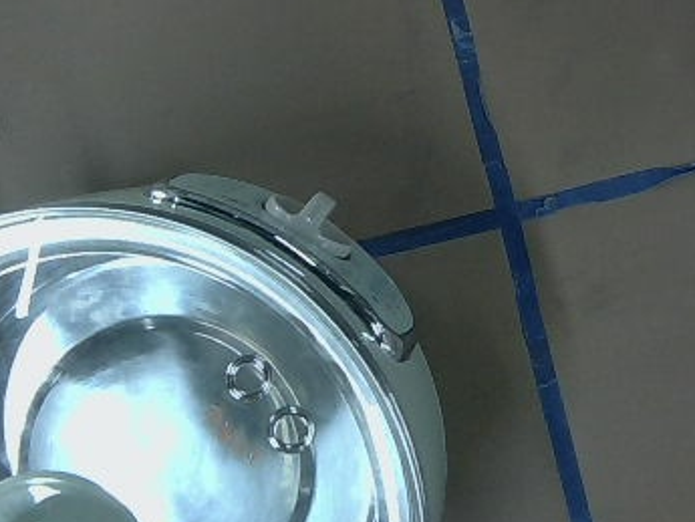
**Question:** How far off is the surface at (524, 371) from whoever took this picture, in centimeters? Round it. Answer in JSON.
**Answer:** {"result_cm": 44}

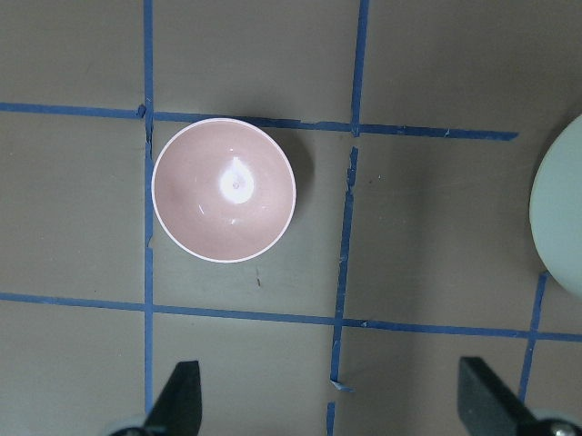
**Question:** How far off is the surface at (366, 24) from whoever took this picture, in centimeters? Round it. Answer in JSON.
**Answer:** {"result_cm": 46}

